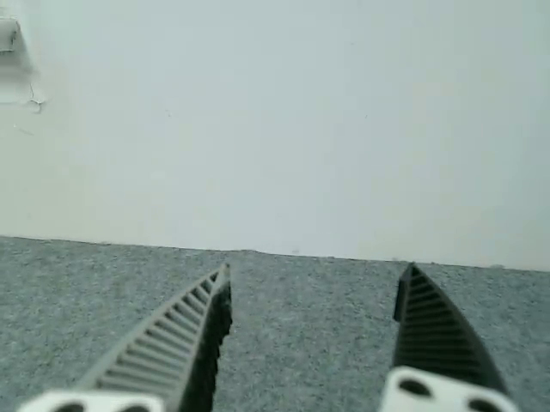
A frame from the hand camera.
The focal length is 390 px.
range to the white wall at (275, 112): 0.414 m
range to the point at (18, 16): 0.404 m
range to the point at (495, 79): 0.377 m
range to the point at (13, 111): 0.449 m
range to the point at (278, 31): 0.380 m
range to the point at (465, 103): 0.390 m
